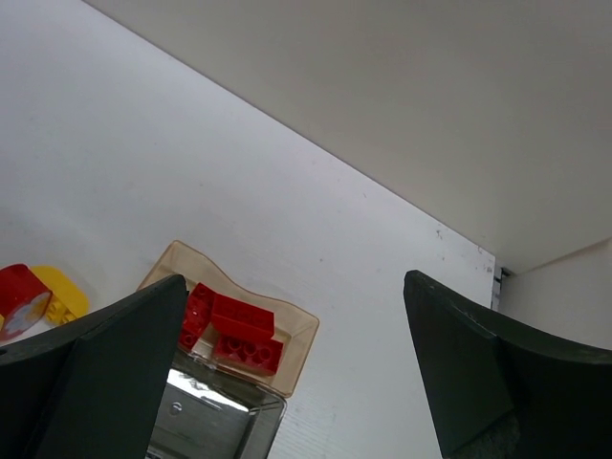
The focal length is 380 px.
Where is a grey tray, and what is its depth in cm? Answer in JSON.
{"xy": [215, 415], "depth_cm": 35.4}
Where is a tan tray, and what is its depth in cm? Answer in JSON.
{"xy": [296, 325], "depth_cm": 39.2}
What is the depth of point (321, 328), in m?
0.437
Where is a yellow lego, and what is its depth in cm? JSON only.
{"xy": [69, 305], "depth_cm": 31.8}
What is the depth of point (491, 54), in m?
0.383
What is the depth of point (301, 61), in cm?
46.4
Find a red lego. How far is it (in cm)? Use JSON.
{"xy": [24, 295], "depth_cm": 28.8}
